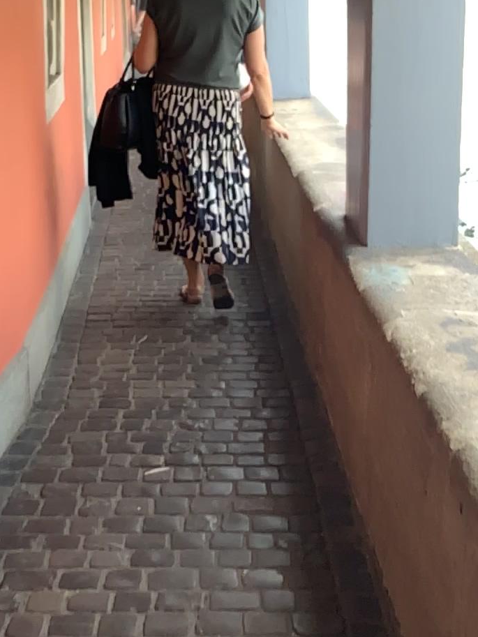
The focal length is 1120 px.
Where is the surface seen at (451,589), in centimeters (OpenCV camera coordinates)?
(37, 47, 198)

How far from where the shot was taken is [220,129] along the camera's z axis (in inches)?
180

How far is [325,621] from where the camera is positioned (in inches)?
101

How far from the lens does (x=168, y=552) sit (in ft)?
9.32

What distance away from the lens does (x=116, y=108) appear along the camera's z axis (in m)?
4.76

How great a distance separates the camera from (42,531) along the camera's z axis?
2929mm

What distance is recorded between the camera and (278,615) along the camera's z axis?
8.45 ft

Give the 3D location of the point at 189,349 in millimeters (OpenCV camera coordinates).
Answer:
(-189, 116, 4267)

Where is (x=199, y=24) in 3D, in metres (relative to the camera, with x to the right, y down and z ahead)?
(-0.16, -1.18, 4.46)

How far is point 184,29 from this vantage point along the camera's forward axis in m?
4.48

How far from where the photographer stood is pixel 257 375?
4.00 m

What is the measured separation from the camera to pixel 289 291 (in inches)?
183
